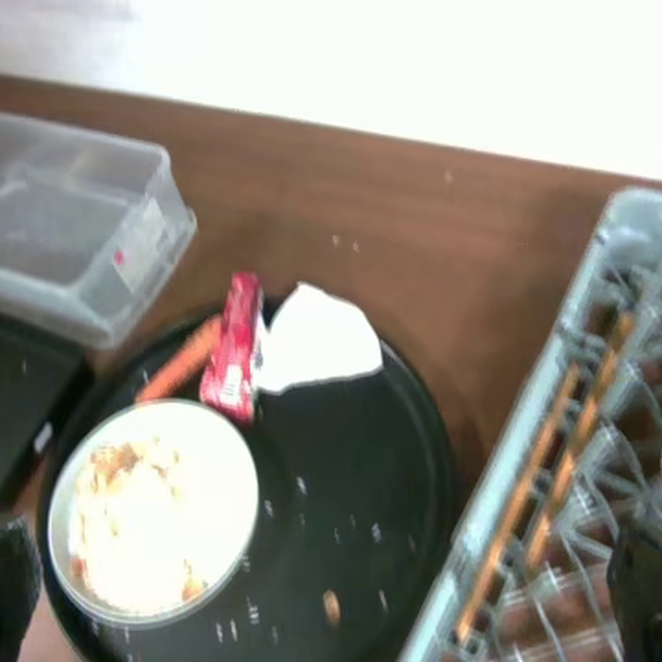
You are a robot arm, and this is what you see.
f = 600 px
depth reading for the dish near (155, 504)	20 in.
the dish near (155, 504) lateral offset from jaws	5 in left.
